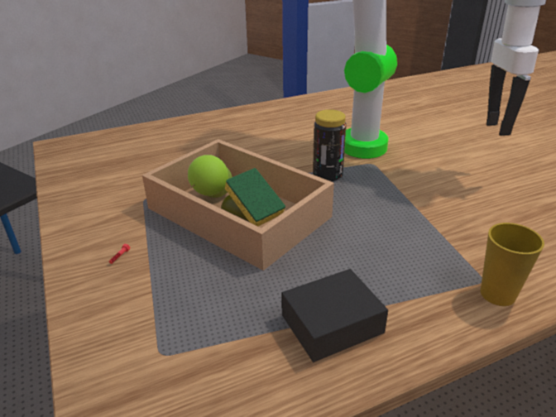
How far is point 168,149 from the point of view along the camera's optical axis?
1179 millimetres

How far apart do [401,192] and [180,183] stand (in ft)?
1.487

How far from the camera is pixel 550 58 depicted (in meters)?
1.760

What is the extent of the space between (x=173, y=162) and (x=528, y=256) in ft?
2.118

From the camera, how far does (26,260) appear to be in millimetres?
2102

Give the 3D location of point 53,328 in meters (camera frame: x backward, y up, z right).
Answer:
(-0.705, -0.172, -0.323)

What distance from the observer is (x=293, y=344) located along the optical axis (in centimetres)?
67.1

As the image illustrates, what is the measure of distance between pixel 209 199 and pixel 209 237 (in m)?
0.137

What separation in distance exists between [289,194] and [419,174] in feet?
1.009

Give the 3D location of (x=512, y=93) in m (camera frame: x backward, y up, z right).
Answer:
(-0.894, 0.213, 0.435)

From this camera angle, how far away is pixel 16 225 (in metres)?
2.320

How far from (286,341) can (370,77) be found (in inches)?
23.80

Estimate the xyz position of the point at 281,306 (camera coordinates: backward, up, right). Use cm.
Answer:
(-70.6, -14.2, 0.5)

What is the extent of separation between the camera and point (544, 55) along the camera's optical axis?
179.6cm

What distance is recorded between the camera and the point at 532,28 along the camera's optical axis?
85.2 cm

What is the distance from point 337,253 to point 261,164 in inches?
10.15

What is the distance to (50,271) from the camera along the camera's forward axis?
0.808 meters

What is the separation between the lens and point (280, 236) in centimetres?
80.4
